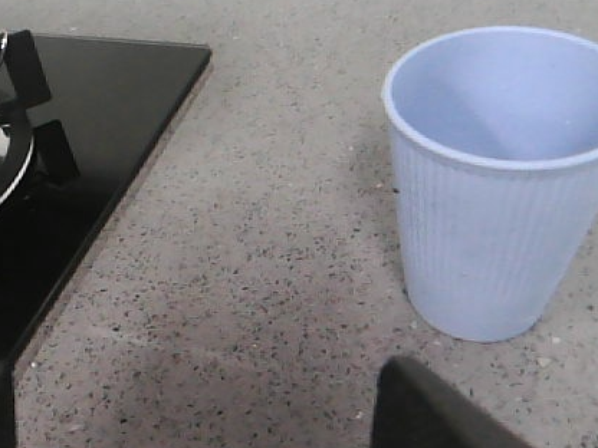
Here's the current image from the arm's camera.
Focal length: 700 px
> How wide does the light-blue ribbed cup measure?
around 77 millimeters
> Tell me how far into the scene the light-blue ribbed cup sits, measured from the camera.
around 279 millimeters
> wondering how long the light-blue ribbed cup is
around 118 millimeters
